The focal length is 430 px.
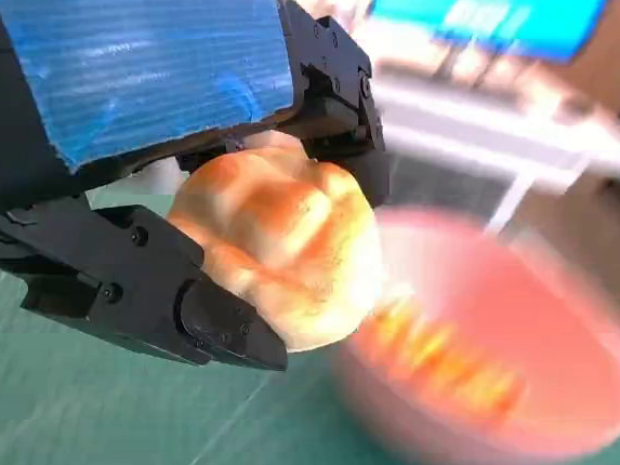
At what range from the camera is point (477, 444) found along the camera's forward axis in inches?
8.22

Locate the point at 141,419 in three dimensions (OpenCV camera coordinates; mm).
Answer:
(-101, 112, 251)

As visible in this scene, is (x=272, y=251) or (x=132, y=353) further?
(x=132, y=353)

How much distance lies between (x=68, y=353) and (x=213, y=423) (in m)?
0.107

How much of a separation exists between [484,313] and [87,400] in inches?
10.99

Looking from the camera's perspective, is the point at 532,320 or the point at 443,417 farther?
the point at 532,320

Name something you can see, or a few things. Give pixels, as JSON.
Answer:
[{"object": "bowl", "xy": [499, 403]}, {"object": "roll", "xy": [279, 246]}]

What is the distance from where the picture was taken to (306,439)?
0.267 m

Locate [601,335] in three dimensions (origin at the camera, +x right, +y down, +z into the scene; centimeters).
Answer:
(18.7, 6.6, 27.3)

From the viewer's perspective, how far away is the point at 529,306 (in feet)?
1.026

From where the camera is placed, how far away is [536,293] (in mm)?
315

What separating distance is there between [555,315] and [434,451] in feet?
0.467

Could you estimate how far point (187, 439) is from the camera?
24.8cm

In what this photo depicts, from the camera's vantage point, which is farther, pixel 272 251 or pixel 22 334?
pixel 22 334

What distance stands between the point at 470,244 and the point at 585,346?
0.104 meters

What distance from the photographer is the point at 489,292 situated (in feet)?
1.079

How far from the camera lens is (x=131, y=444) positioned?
237mm

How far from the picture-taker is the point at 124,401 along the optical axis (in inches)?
10.12
